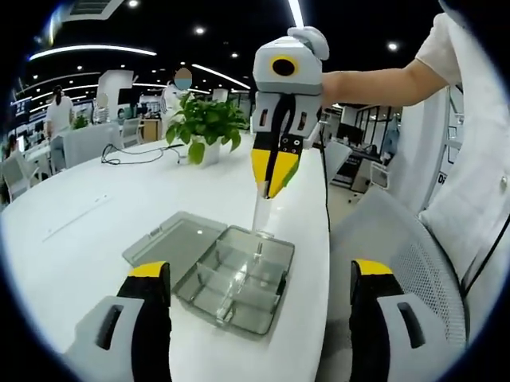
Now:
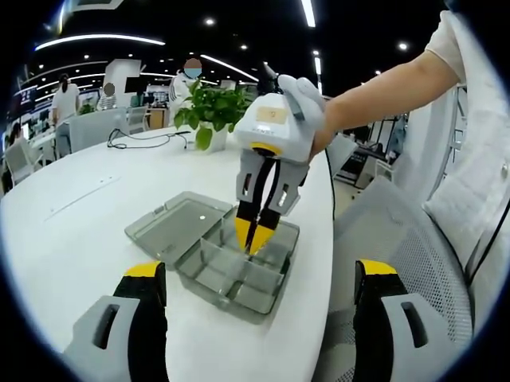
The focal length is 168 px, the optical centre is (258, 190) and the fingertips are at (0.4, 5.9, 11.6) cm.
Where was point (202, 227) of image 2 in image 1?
[198, 248]
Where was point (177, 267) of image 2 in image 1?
[175, 292]
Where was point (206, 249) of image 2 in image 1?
[203, 272]
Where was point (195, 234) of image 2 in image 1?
[192, 257]
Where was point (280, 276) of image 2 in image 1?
[277, 297]
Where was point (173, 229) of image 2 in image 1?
[169, 251]
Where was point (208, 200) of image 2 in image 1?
[202, 220]
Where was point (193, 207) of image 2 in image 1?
[188, 228]
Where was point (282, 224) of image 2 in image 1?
[277, 242]
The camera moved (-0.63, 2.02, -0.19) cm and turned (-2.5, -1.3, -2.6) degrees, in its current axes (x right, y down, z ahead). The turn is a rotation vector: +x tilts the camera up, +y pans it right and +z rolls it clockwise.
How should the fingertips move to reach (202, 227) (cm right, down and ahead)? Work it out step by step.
In image 1: (198, 248)
Lens distortion: too large to triangulate
Depth by eye ≈ 25.6 cm
Right of the camera ≈ -9.0 cm
Down from the camera ≈ 6.0 cm
Offset = (right, down, depth) - fingertips = (-9.0, 6.0, 25.6) - (0.4, 5.9, 11.6) = (-9.4, 0.1, 14.0) cm
Would the fingertips close on that exact spot? no
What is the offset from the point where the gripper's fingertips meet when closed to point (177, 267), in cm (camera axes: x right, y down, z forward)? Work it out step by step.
In image 1: (175, 292)
Lens distortion: too large to triangulate
Depth by eye ≈ 16.2 cm
Right of the camera ≈ -9.4 cm
Down from the camera ≈ 9.0 cm
Offset = (right, down, depth) - fingertips = (-9.4, 9.0, 16.2) - (0.4, 5.9, 11.6) = (-9.8, 3.1, 4.6) cm
Would the fingertips close on that exact spot? no
